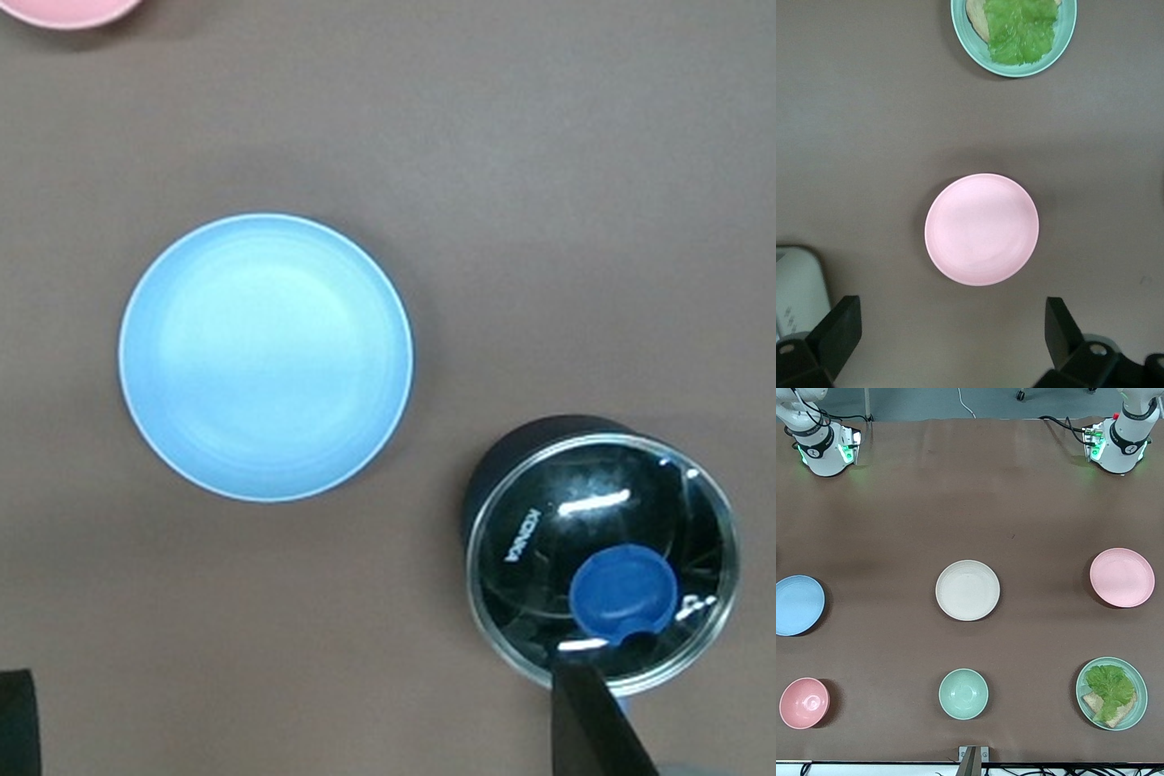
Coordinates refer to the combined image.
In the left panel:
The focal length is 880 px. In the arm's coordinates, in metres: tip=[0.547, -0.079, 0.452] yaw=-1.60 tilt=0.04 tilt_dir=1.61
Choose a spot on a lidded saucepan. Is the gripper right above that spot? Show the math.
Lidded saucepan: at (605, 554)
Spot straight below the gripper: (356, 373)
Gap right in the picture: about 0.148 m
Gap up in the picture: about -0.093 m
Picture right, in the arm's axes = (cos(yaw), sin(yaw)) = (cos(-1.60), sin(-1.60)) = (-0.029, -1.000)
Picture up, in the arm's axes = (-sin(yaw), cos(yaw)) = (1.000, -0.029)
Move = gap right * picture right + gap up * picture up = 0.148 * (-0.029, -1.000) + (-0.093) * (1.000, -0.029) = (-0.097, -0.145) m
New position = tip + move = (0.547, -0.079) + (-0.097, -0.145) = (0.450, -0.224) m
Distance to move = sqrt((-0.097)^2 + (-0.145)^2) = 0.174 m
Lined up (within 0.02 m)? 0.174 >= 0.02, so no
